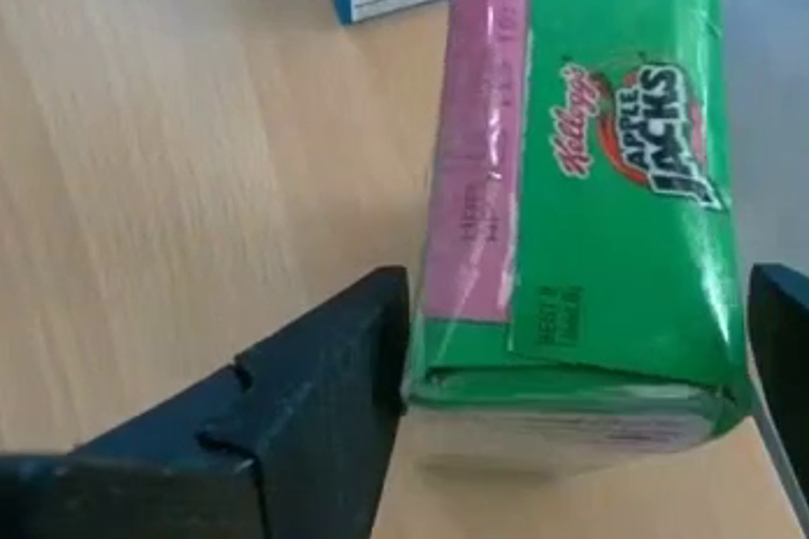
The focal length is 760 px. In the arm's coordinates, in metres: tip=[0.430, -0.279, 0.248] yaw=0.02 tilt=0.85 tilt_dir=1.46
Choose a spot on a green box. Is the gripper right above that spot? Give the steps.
Green box: pixel (596, 166)
Going straight down, the gripper lands at: (589, 295)
Offset right in the picture ≈ -0.004 m
Offset up in the picture ≈ 0.010 m
Picture right, in the arm's axes = (cos(yaw), sin(yaw)) = (cos(0.02), sin(0.02)) = (1.000, 0.020)
Picture up, in the arm's axes = (-sin(yaw), cos(yaw)) = (-0.020, 1.000)
Move = offset right * picture right + offset up * picture up = -0.004 * (1.000, 0.020) + 0.010 * (-0.020, 1.000) = (-0.004, 0.010) m
Goal = tip + move = (0.430, -0.279) + (-0.004, 0.010) = (0.426, -0.269) m
Length of the move = sqrt((-0.004)^2 + 0.010^2) = 0.011 m
Lined up (within 0.02 m)? 0.011 < 0.02, so yes
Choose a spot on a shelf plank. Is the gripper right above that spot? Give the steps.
Shelf plank: pixel (108, 96)
Going straight down, the gripper lands at: (589, 295)
Offset right in the picture ≈ -0.117 m
Offset up in the picture ≈ 0.086 m
Picture right, in the arm's axes = (cos(yaw), sin(yaw)) = (cos(0.02), sin(0.02)) = (1.000, 0.020)
Picture up, in the arm's axes = (-sin(yaw), cos(yaw)) = (-0.020, 1.000)
Move = offset right * picture right + offset up * picture up = -0.117 * (1.000, 0.020) + 0.086 * (-0.020, 1.000) = (-0.119, 0.084) m
Goal = tip + move = (0.430, -0.279) + (-0.119, 0.084) = (0.311, -0.195) m
Length of the move = sqrt((-0.119)^2 + 0.084^2) = 0.146 m
Lined up (within 0.02 m)? 0.146 >= 0.02, so no
